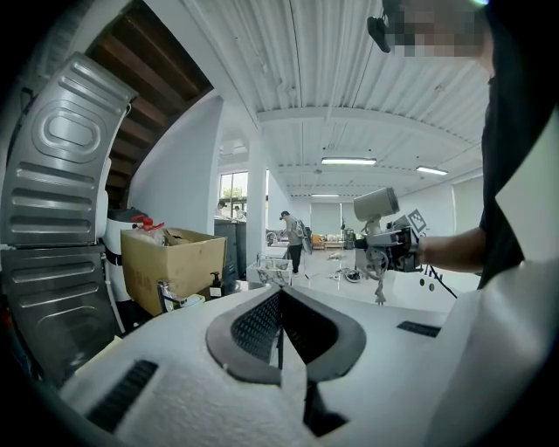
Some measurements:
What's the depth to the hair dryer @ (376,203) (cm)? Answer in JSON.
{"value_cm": 28}

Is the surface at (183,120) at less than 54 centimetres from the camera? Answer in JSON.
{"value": false}

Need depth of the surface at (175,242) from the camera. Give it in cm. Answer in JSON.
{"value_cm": 83}

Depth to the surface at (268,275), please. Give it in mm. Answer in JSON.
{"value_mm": 1295}

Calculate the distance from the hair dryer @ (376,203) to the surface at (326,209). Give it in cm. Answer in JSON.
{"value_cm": 501}

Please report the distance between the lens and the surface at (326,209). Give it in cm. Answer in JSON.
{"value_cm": 500}

